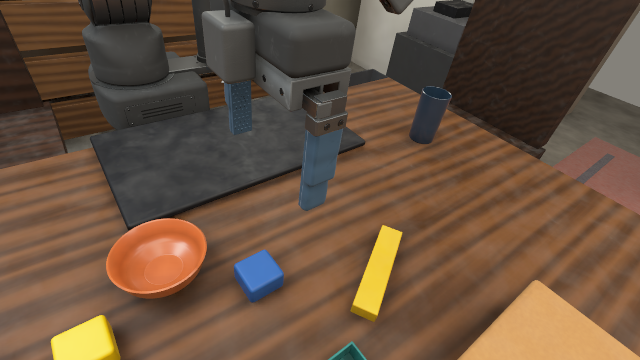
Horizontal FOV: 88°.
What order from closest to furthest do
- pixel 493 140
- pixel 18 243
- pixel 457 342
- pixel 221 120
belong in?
pixel 457 342
pixel 18 243
pixel 221 120
pixel 493 140

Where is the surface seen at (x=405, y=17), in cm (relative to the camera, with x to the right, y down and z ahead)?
(68.9, -130.9, 267.9)

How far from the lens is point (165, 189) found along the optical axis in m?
0.566

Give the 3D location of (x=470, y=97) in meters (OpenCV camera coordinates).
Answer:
(0.708, -0.388, 1.563)

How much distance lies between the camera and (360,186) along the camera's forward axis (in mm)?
654

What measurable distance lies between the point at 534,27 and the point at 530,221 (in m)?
1.011

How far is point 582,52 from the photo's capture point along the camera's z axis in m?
1.181

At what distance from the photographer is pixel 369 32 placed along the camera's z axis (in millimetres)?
3023

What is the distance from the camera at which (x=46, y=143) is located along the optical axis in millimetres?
1076

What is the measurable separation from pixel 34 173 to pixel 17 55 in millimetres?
835

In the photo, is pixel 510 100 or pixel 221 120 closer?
pixel 221 120

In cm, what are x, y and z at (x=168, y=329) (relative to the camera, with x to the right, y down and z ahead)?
(-18.5, 18.3, 40.7)

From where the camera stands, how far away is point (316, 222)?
1.864 ft

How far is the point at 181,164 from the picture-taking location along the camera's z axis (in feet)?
2.036

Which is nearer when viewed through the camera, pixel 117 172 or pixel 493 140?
pixel 117 172

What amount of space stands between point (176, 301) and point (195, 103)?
49.1 centimetres

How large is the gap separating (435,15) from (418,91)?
1.574 feet

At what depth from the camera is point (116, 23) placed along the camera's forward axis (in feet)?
2.191

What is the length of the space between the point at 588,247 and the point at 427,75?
1.848 m

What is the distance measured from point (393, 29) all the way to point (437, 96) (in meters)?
2.322

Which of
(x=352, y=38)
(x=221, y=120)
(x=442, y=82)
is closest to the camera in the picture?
(x=352, y=38)

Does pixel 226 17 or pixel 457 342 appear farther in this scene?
pixel 457 342

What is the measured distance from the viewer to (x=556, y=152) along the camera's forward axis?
94.66 inches
